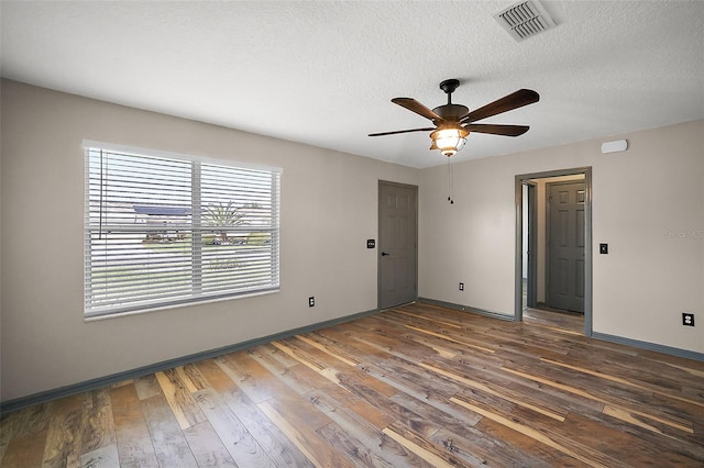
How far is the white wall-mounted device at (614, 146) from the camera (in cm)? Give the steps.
Edges: (600, 148), (628, 144)
Actual size ≈ 33.2 cm
Size in pixels = √((628 − 600)² + (148 − 144)²) = 28 px
Focal length ≈ 310 px
Distance from the camera = focal length × actual size ÷ size in pixels = 310 × 33.2 ÷ 28 = 367.6 cm
